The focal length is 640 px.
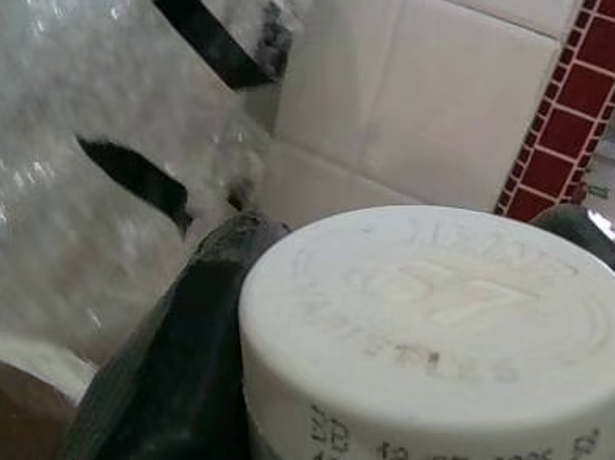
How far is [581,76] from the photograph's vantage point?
0.638 meters

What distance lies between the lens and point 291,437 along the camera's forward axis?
0.189 feet

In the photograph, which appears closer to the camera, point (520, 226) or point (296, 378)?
point (296, 378)

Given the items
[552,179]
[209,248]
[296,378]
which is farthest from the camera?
[552,179]

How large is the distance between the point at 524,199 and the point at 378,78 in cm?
21.8

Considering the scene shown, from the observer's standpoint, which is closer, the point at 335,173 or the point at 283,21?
the point at 283,21

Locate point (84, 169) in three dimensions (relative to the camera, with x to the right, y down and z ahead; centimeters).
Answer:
(-8.8, -2.4, 26.3)

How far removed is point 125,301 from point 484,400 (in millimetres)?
262

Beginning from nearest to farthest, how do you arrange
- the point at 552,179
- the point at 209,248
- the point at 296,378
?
the point at 296,378
the point at 209,248
the point at 552,179

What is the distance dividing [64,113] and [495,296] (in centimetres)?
22.5

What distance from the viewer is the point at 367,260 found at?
0.069 metres

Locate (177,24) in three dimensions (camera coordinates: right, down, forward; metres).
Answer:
(-0.053, -0.084, 0.265)

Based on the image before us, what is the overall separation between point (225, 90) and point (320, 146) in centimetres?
52.1

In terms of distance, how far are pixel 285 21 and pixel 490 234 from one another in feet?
0.788

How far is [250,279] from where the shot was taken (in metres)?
0.067

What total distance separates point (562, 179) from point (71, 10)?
57.7 cm

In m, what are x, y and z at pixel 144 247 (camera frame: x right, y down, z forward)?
(-0.072, 0.007, 0.293)

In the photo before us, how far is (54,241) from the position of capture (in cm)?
26.4

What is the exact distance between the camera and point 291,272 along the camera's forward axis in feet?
0.221

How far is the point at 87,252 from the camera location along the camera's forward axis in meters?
0.275

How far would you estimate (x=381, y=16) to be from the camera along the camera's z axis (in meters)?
0.707

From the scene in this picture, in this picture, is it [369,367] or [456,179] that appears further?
[456,179]

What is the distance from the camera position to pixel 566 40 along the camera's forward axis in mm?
632
